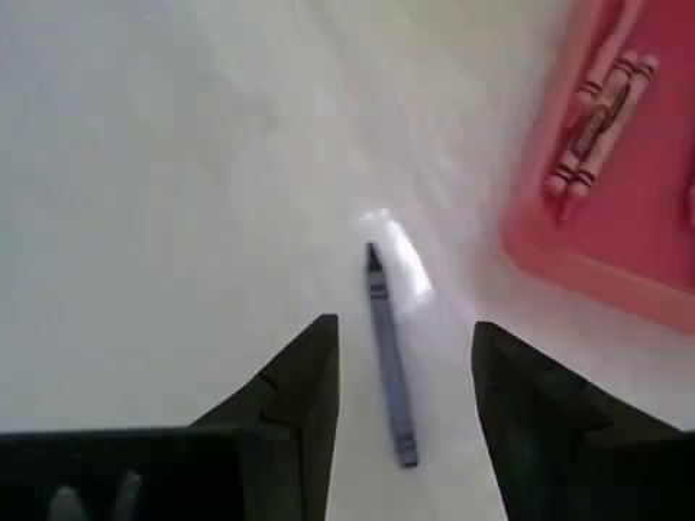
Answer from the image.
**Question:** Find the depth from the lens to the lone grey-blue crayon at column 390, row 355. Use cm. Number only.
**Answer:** 22.3

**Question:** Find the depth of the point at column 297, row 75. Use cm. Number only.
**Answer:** 25.7

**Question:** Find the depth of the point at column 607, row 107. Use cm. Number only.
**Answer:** 20.6

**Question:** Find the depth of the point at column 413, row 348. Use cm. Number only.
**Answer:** 22.4

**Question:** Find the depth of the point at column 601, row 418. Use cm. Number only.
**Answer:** 6.1

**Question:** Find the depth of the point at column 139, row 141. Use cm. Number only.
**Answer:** 25.0

